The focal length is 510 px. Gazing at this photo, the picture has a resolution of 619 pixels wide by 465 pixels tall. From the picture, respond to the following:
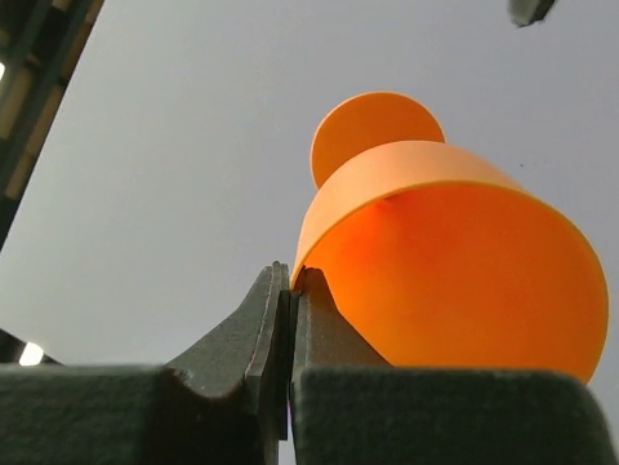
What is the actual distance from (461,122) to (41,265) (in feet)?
2.33

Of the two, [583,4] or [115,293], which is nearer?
[583,4]

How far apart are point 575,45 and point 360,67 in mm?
288

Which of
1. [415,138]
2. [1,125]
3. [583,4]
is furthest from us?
[1,125]

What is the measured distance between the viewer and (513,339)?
6.20 inches

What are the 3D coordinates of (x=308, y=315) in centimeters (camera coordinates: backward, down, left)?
(-10.3, 1.7, 0.0)

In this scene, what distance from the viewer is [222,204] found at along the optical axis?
770 millimetres

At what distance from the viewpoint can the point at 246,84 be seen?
762 mm

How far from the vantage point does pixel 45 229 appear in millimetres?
853

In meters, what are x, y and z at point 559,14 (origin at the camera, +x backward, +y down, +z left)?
(-0.655, -0.290, -0.333)

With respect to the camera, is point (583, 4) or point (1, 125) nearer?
point (583, 4)

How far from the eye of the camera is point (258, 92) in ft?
2.48

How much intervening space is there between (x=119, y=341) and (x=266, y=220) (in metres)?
0.31

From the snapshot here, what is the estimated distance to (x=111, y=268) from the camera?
2.686ft

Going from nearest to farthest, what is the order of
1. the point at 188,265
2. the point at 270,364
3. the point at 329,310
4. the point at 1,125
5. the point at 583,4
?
the point at 270,364 → the point at 329,310 → the point at 583,4 → the point at 188,265 → the point at 1,125

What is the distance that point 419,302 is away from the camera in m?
0.19

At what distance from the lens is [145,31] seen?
31.87 inches

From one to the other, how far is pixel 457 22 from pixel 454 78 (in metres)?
0.08

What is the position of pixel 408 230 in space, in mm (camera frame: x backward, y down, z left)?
(-195, -1, -38)

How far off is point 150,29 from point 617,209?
0.74m

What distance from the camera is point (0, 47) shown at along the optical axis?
5.557ft

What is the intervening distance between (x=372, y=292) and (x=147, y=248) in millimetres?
673

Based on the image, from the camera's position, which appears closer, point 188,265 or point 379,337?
point 379,337
